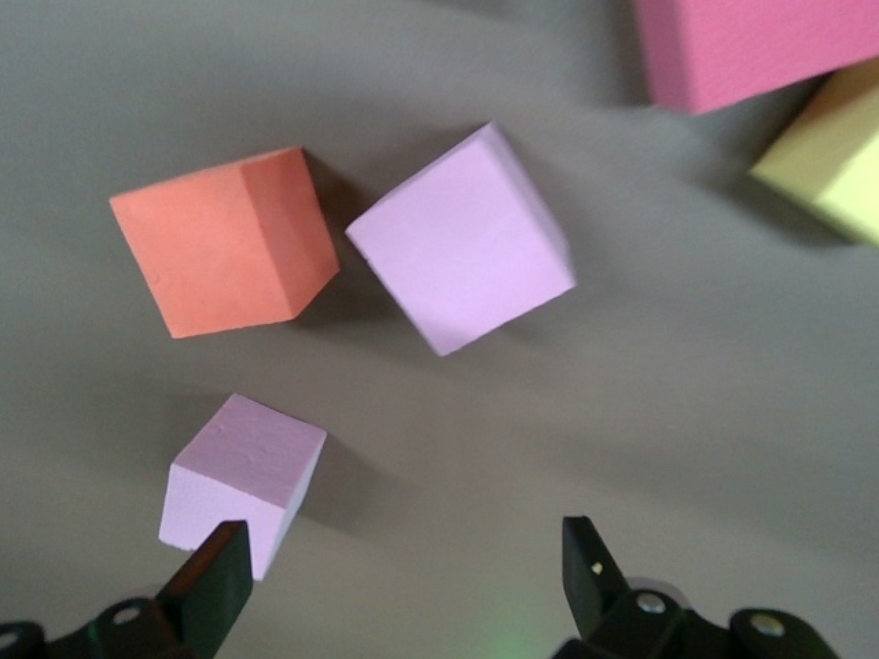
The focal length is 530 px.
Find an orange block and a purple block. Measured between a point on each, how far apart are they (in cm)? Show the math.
Orange block: at (230, 243), depth ≈ 20.2 cm
Purple block: at (464, 246), depth ≈ 18.6 cm
Offset across the image ≈ 8.9 cm
Depth offset = 20.2 - 18.6 = 1.6 cm
Total distance = √(offset across the image² + depth offset²) = √(8.9² + 1.6²) = 9.0 cm
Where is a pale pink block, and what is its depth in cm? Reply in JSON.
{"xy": [245, 467], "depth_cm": 27.0}
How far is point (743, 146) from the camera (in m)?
0.214
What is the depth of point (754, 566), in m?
0.305
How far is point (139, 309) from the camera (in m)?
0.293
